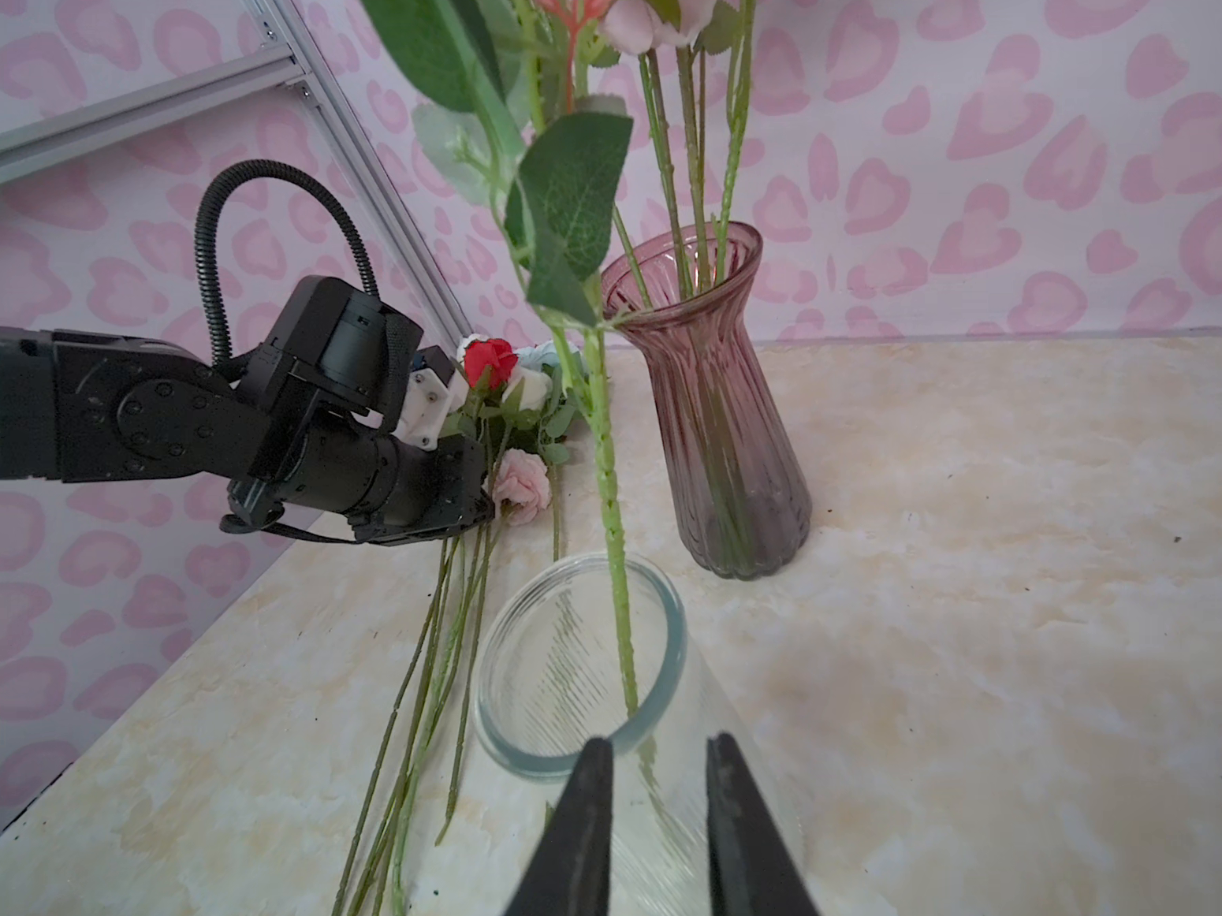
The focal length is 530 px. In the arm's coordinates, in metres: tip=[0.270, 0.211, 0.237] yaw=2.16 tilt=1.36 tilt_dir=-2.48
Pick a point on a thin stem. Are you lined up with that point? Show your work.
Thin stem: at (672, 206)
Where the gripper would land, going straight down: below the image
Error right in the image: about 0.017 m
Error up in the image: about 0.292 m
Image right, in the arm's axes = (cos(yaw), sin(yaw)) = (cos(2.16), sin(2.16)) = (-0.556, 0.831)
Image up, in the arm's axes = (-sin(yaw), cos(yaw)) = (-0.831, -0.556)
Move = error right * image right + error up * image up = 0.017 * (-0.556, 0.831) + 0.292 * (-0.831, -0.556) = (-0.252, -0.148) m
New position = tip + move = (0.270, 0.211) + (-0.252, -0.148) = (0.018, 0.063) m
Length of the move = sqrt((-0.252)^2 + (-0.148)^2) = 0.292 m
Lined up (within 0.02 m)? 0.292 >= 0.02, so no
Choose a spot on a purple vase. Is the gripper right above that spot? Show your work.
Purple vase: at (731, 459)
Where the gripper would land, going straight down: below the image
Error right in the image: about 0.015 m
Error up in the image: about 0.213 m
Image right, in the arm's axes = (cos(yaw), sin(yaw)) = (cos(2.16), sin(2.16)) = (-0.556, 0.831)
Image up, in the arm's axes = (-sin(yaw), cos(yaw)) = (-0.831, -0.556)
Move = error right * image right + error up * image up = 0.015 * (-0.556, 0.831) + 0.213 * (-0.831, -0.556) = (-0.185, -0.106) m
New position = tip + move = (0.270, 0.211) + (-0.185, -0.106) = (0.085, 0.105) m
Length of the move = sqrt((-0.185)^2 + (-0.106)^2) = 0.213 m
Lined up (within 0.02 m)? 0.213 >= 0.02, so no
